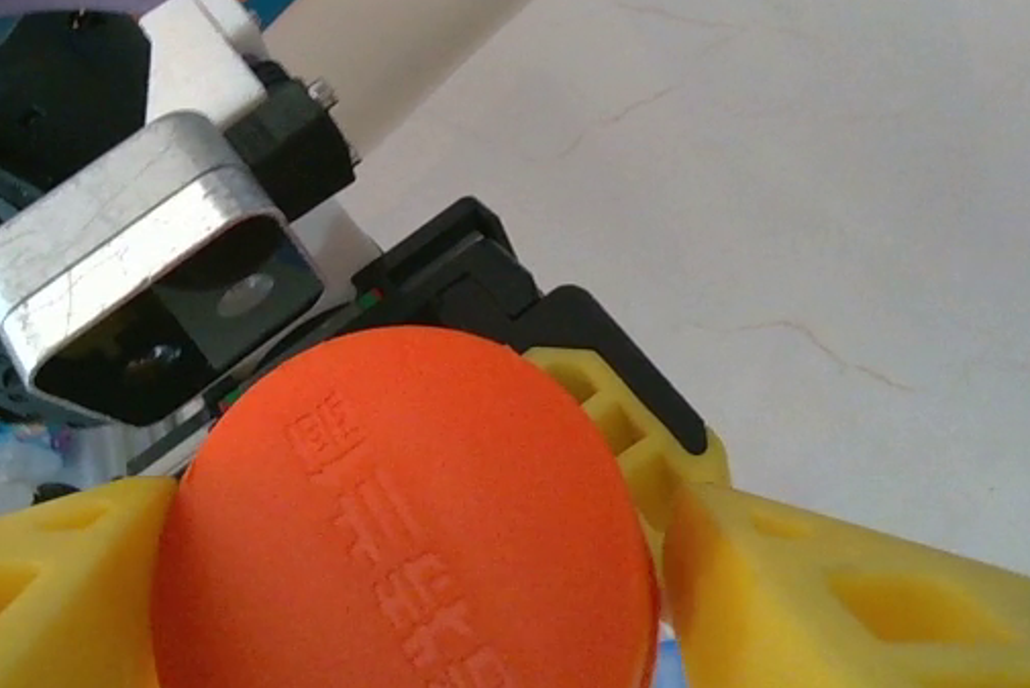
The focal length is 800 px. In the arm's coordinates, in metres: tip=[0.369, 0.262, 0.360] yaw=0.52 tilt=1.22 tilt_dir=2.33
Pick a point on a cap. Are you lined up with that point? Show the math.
Cap: at (400, 537)
Spot straight below the gripper: (427, 517)
Error right in the picture ≈ 0.006 m, after correcting for the viewing angle (in raw pixels, the point is left of the landing spot)
Error up in the picture ≈ -0.007 m
Picture right, in the arm's axes = (cos(yaw), sin(yaw)) = (cos(0.52), sin(0.52)) = (0.868, 0.497)
Picture up, in the arm's axes = (-sin(yaw), cos(yaw)) = (-0.497, 0.868)
Move = error right × picture right + error up × picture up = 0.006 × (0.868, 0.497) + (-0.007) × (-0.497, 0.868) = (0.009, -0.003) m
Goal = tip + move = (0.369, 0.262) + (0.009, -0.003) = (0.378, 0.259) m
Length of the move = √(0.009² + (-0.003)²) = 0.009 m
Lined up (within 0.02 m)? 0.009 < 0.02, so yes
